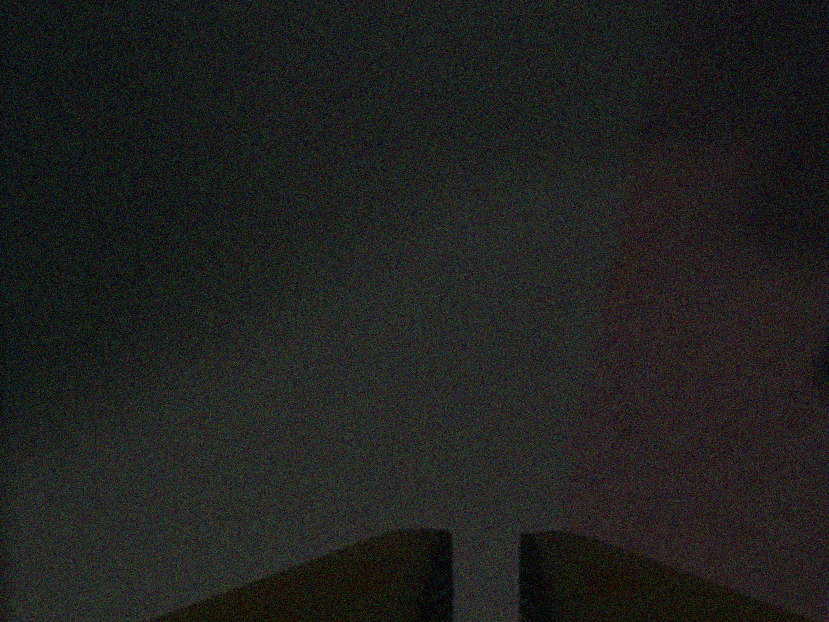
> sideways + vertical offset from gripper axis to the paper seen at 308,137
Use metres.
0.023 to the left, 0.030 up
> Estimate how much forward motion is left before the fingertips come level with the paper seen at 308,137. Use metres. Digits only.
0.043
